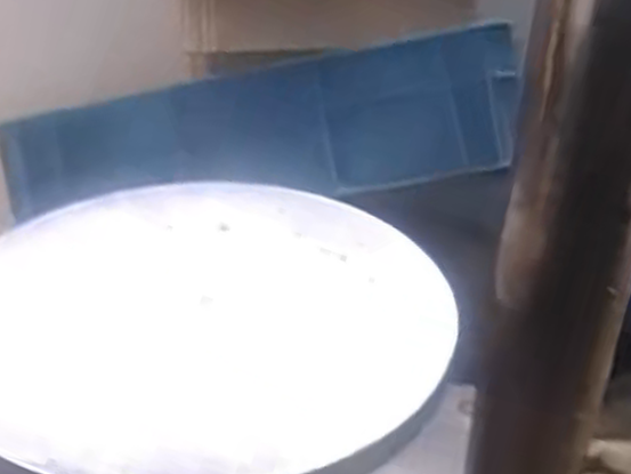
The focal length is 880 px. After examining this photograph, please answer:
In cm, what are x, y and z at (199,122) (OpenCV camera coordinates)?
(-9.2, -9.0, 69.3)

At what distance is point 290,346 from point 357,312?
0.044m

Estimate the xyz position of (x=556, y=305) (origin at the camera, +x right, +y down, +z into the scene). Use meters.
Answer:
(0.112, 0.032, 0.414)

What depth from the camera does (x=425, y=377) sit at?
40.4 cm

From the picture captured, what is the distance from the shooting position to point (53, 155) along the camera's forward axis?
0.702 m

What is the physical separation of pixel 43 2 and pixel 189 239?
63.4cm

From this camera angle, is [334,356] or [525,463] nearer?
[334,356]

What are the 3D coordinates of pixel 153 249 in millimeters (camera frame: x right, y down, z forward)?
(-90, 7, 487)

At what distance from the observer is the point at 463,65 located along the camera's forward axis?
66.1 centimetres

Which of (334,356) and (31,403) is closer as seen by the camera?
(31,403)

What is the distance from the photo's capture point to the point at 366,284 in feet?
1.536

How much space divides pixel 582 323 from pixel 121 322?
0.222 metres

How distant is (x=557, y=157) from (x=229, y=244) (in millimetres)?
196

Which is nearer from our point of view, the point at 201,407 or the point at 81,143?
the point at 201,407

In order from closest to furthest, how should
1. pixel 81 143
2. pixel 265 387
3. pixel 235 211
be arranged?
pixel 265 387, pixel 235 211, pixel 81 143

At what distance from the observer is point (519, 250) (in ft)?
1.353

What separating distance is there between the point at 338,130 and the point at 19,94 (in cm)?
53.2

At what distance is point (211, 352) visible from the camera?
416mm

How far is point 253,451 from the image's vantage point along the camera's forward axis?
0.358 metres

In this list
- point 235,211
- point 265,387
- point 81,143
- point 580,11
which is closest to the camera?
point 580,11

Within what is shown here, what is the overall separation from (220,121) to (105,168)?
0.335ft

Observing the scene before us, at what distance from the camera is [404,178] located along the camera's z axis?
27.20 inches

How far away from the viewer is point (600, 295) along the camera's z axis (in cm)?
41.3
